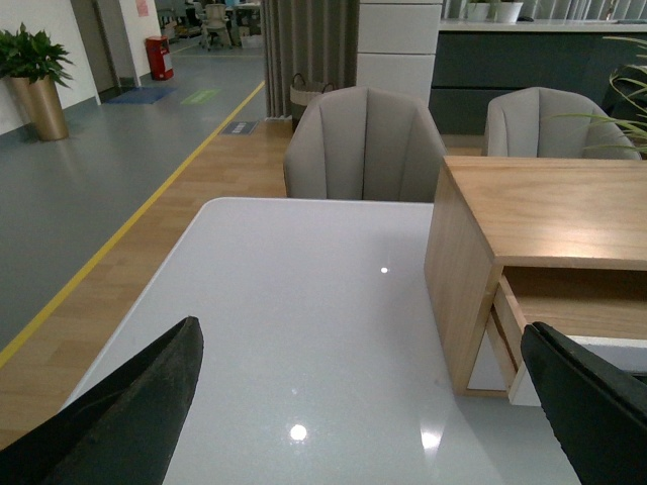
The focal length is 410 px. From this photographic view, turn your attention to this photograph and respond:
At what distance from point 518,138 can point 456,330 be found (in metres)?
0.912

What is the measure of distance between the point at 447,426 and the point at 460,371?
0.064 m

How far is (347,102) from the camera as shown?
1018 millimetres

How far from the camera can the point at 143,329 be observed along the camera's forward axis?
1.939 feet

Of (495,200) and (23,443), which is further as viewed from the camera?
(495,200)

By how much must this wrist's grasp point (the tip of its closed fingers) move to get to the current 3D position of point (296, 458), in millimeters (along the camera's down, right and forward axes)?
(203, -37, 327)

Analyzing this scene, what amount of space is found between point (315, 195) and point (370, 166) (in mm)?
169

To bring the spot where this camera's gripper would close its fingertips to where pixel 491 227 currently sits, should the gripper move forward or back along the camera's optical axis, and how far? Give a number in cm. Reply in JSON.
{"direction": "forward", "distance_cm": 31.1}

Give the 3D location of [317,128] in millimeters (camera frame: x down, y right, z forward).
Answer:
(-302, -13, 1020)

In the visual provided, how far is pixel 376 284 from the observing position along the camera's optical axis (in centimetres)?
69.3

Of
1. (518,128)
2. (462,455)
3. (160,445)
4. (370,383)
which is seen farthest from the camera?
(518,128)

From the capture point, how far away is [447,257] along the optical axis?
0.545 metres

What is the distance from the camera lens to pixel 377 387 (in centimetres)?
50.8

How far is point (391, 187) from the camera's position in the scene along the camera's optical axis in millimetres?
1106

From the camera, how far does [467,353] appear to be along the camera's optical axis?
446 millimetres

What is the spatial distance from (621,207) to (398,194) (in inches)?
26.48

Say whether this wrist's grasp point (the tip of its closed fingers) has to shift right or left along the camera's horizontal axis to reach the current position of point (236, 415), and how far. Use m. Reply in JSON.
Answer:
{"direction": "left", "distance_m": 0.111}

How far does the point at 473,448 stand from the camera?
1.442 ft

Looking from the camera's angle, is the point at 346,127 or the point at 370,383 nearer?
the point at 370,383

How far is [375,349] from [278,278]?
0.741 feet

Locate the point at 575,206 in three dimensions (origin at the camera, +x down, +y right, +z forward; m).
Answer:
(-0.047, 0.287, 0.455)

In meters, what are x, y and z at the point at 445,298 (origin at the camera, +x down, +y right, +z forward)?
(0.069, 0.167, 0.551)

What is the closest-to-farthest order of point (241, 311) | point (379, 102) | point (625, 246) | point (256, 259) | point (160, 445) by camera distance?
point (160, 445), point (625, 246), point (241, 311), point (256, 259), point (379, 102)

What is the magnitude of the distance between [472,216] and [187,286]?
47.3cm

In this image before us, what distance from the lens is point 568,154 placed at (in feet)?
3.773

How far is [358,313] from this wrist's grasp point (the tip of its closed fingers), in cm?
53.2

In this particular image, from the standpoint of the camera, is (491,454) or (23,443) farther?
(491,454)
